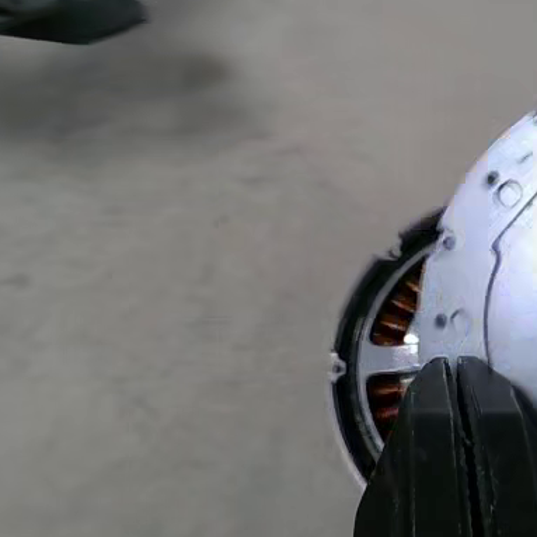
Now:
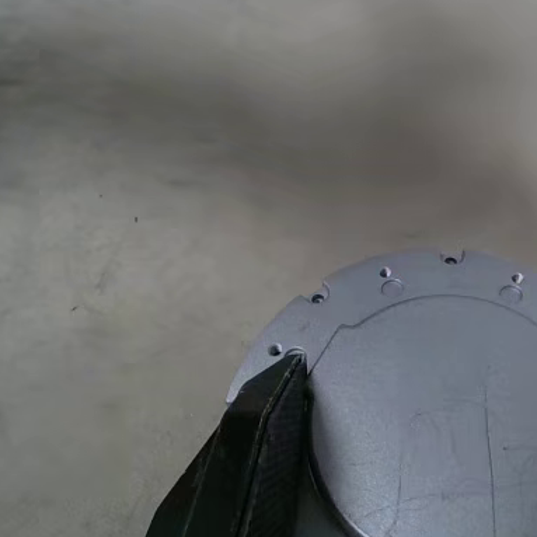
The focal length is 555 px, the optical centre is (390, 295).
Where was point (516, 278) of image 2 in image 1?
moved
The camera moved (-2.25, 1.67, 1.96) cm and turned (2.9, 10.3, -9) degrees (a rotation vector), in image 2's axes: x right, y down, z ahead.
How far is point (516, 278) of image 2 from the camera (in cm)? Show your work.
Same point in image 1: it moved, so can't triangulate
Depth by eye ≈ 11.7 cm
